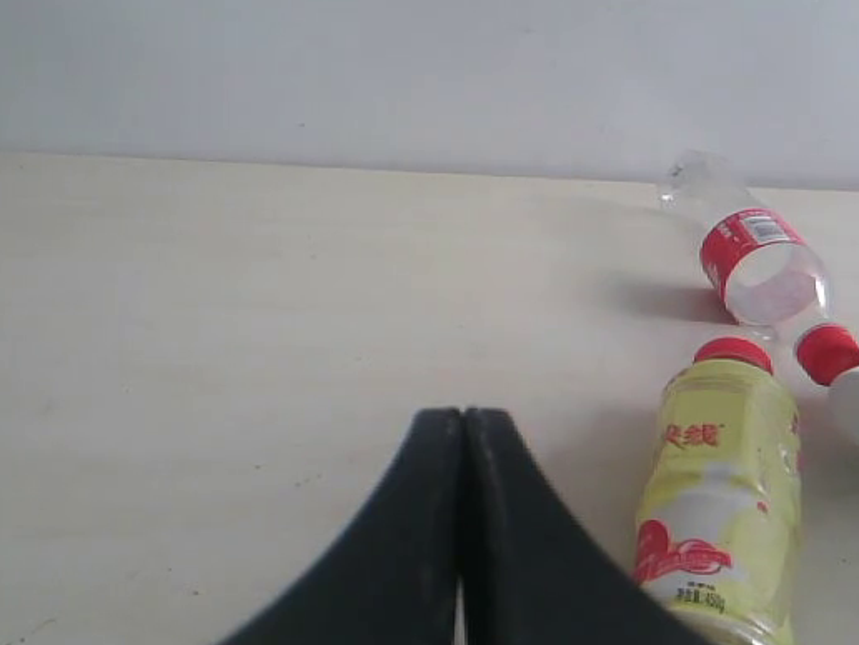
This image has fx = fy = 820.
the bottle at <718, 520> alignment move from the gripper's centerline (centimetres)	right by 9 and down by 13
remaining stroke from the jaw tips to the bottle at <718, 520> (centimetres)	15
